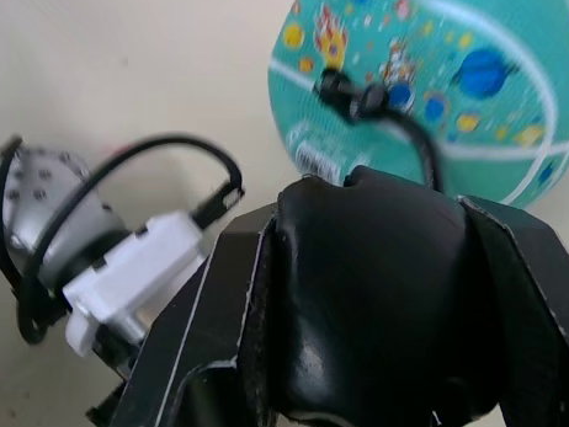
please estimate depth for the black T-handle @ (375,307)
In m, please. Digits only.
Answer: 0.072
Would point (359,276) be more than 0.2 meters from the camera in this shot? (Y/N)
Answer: N
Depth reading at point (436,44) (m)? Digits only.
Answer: 0.214
